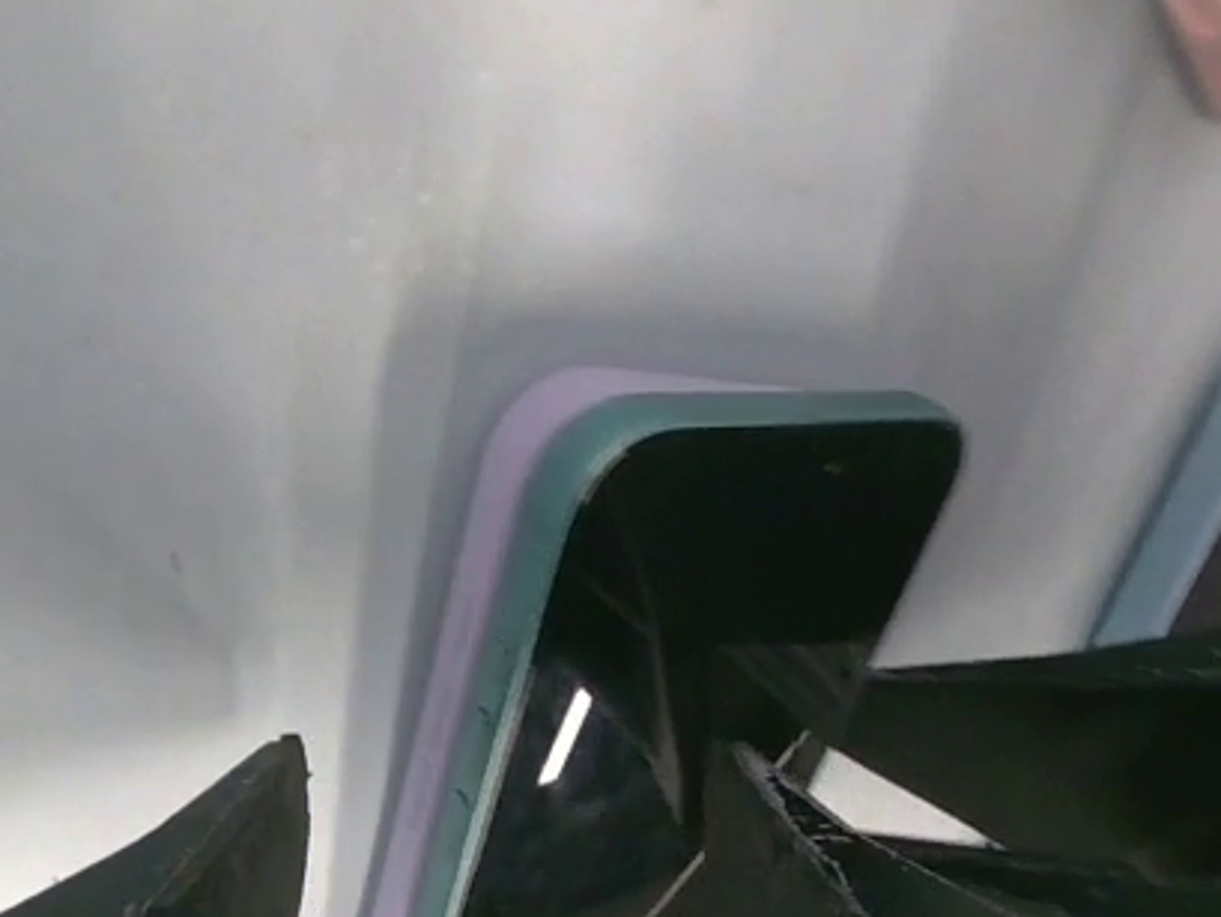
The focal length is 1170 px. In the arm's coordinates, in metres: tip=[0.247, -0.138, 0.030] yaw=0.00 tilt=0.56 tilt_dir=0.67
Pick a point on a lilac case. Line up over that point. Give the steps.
Lilac case: at (434, 802)
Spot straight below the gripper: (456, 714)
Offset right in the image ≈ -0.002 m
Offset up in the image ≈ -0.019 m
Image right, in the arm's axes = (cos(yaw), sin(yaw)) = (cos(0.00), sin(0.00)) = (1.000, 0.000)
Image up, in the arm's axes = (-sin(yaw), cos(yaw)) = (0.000, 1.000)
Move = offset right × image right + offset up × image up = -0.002 × (1.000, 0.000) + (-0.019) × (0.000, 1.000) = (-0.002, -0.019) m
Goal = tip + move = (0.247, -0.138) + (-0.002, -0.019) = (0.245, -0.157) m
Length of the move = √((-0.002)² + (-0.019)²) = 0.019 m
Lined up before the move (within 0.02 m)? 0.019 < 0.02, so yes
